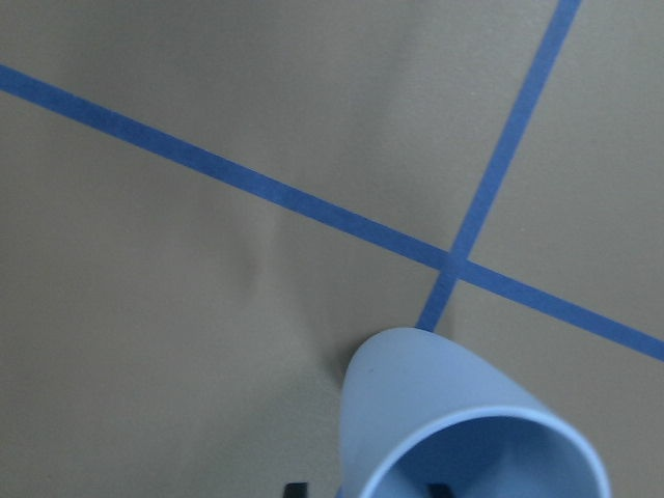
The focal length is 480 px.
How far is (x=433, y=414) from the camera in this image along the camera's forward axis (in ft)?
0.449

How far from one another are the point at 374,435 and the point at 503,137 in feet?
0.493

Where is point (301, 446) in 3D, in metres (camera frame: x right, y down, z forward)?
(-0.016, 0.098, 0.242)

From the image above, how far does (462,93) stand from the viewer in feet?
0.722

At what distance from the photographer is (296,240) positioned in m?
0.224

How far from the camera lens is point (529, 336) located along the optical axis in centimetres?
24.5

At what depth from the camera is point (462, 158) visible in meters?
0.225

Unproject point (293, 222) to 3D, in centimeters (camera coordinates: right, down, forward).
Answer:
(-1.8, -1.4, 22.3)

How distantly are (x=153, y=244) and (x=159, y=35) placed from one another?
0.294ft

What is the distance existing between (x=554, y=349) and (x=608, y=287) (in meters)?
0.041

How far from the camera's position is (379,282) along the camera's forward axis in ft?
0.759

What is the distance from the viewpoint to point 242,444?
23.8 centimetres

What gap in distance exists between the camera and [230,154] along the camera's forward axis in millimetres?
215

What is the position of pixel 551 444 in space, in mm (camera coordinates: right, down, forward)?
(73, 64, 160)

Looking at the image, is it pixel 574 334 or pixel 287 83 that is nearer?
pixel 287 83

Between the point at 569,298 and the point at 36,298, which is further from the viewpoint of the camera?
the point at 569,298

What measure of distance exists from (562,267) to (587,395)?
72 mm

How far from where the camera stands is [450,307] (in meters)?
0.238

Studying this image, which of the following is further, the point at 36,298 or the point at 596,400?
the point at 596,400

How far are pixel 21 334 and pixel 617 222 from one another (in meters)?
0.289

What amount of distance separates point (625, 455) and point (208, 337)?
0.762 feet
